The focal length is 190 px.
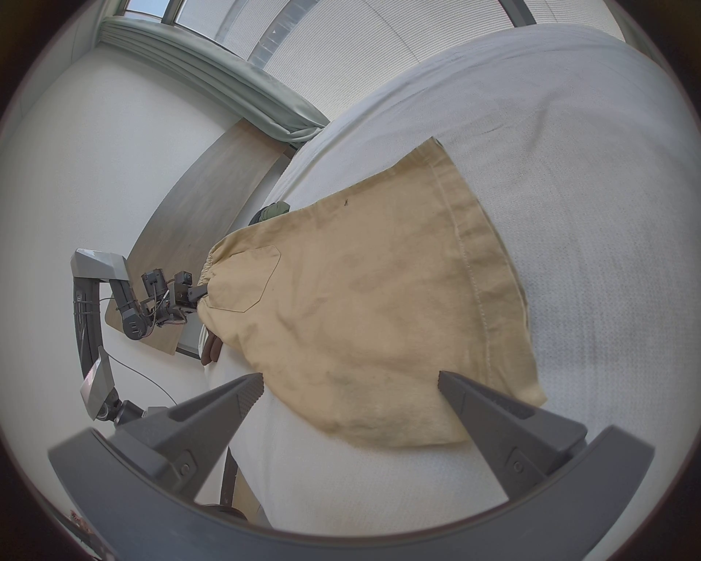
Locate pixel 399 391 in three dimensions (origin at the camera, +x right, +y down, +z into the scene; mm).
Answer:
(31, 68, 105)

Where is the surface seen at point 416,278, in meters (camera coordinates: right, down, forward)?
(0.049, -0.002, 0.134)

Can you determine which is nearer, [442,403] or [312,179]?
[442,403]

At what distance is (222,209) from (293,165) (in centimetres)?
45.4

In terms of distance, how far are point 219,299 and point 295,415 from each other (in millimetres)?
228

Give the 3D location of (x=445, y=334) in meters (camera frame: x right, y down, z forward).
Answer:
(0.058, 0.032, 0.105)

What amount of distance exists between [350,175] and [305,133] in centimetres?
110.9

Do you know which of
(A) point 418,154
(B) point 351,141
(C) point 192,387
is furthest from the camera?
(C) point 192,387

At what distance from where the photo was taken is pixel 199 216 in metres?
0.786

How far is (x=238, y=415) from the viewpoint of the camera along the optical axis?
0.209 feet

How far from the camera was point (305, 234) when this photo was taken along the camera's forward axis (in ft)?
0.893

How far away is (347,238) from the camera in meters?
0.208

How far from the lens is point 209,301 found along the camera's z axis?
29.4 centimetres

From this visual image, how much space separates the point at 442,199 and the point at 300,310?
0.576ft

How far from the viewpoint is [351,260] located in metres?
0.189

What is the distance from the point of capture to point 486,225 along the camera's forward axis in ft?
0.356

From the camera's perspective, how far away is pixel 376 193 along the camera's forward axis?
209mm

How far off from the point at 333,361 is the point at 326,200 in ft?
0.695

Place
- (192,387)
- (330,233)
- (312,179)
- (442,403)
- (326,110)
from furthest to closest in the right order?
1. (326,110)
2. (192,387)
3. (312,179)
4. (330,233)
5. (442,403)

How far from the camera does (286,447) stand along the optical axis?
14.1 cm

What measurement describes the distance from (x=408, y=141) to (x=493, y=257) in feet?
0.722

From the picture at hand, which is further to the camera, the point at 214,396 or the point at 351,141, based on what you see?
the point at 351,141

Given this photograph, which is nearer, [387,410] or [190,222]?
[387,410]
